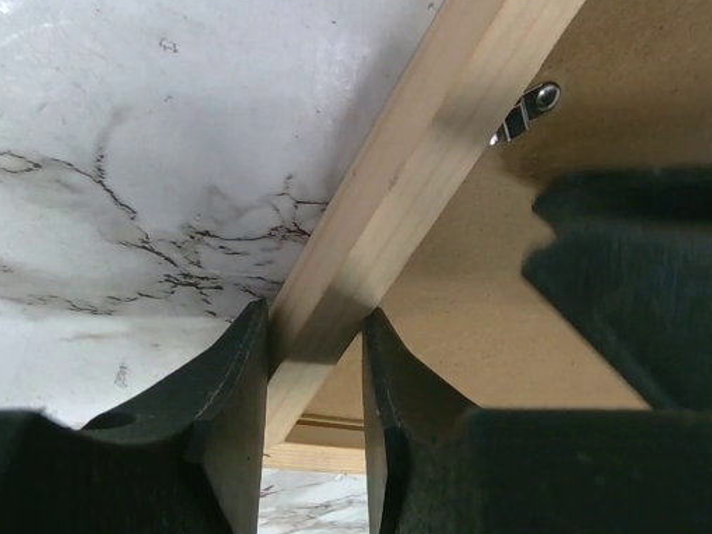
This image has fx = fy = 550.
Tell me the distance between the camera and the worktop at (86,115). Measure in centimeters. Roughly is fine. 11
Tell me the distance from the viewpoint to point (463,169). Measure in centimeters. Roughly is fine. 11
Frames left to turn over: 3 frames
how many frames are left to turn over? There are 3 frames left to turn over.
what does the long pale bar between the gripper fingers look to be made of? Light, unfinished wood
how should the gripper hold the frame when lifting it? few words Firm grip, lift slowly, keep level
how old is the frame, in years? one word Unknown
Work out whether point (470,301) or point (55,106) is the more distant one. point (470,301)
Depth reading at point (340,387) in centimeters? Roughly is fine. 17
